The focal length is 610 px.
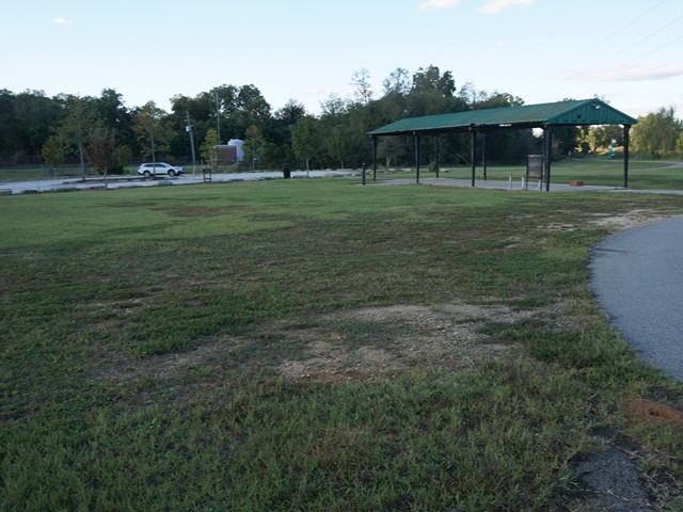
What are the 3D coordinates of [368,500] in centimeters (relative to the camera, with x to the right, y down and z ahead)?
(13, 118, 292)

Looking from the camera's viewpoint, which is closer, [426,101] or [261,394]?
[261,394]

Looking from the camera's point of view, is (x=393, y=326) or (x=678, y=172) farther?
(x=678, y=172)

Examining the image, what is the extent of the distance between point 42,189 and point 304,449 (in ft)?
138

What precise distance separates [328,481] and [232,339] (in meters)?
2.66

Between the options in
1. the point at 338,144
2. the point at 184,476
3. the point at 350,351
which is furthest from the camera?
the point at 338,144

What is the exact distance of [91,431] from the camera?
12.0 ft

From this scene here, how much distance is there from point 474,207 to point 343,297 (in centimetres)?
1254

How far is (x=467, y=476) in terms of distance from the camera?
311cm

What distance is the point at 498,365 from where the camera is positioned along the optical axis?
4.68m

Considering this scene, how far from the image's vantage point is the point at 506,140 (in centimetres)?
7700

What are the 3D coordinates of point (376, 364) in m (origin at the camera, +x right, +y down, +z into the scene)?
(0.27, 0.86, 4.81)

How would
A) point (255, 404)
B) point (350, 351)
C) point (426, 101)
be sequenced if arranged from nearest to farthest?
point (255, 404)
point (350, 351)
point (426, 101)

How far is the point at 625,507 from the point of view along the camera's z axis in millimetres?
2873

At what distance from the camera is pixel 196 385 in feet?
14.5

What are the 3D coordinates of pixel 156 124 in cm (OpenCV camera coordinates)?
(-2104, -1498, 6906)

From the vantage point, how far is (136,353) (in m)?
5.16

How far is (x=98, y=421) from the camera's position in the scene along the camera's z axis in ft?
12.5

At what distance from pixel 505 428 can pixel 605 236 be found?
31.1 ft

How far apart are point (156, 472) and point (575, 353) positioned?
3339mm

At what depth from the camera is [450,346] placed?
17.2 feet

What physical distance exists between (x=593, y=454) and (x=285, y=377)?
86.6 inches

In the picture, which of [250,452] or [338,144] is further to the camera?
[338,144]
